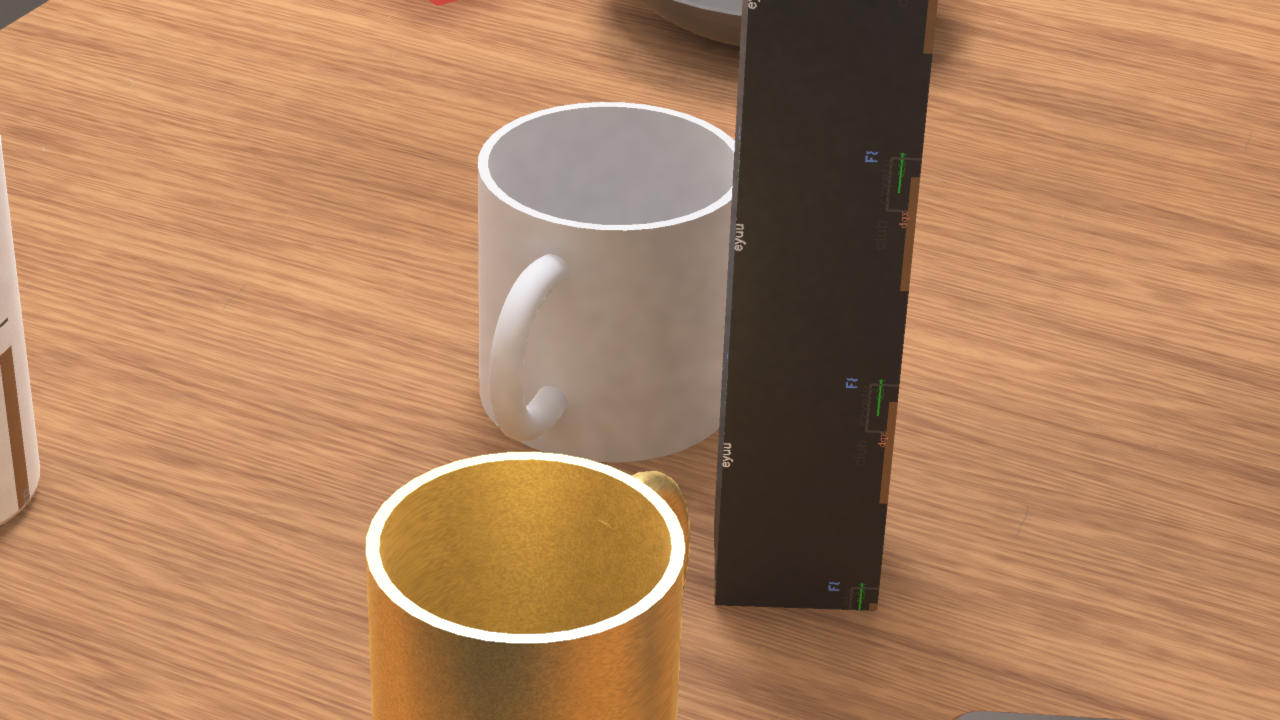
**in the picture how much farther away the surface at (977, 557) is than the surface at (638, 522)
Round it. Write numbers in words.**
five inches

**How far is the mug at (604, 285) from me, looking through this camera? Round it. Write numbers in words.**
thirty inches

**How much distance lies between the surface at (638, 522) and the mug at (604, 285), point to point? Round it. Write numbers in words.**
six inches

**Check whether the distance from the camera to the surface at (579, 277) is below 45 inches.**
yes

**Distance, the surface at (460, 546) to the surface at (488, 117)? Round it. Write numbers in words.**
fifteen inches

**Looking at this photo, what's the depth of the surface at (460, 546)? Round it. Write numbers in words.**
twenty-five inches

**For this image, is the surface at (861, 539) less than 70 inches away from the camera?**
yes

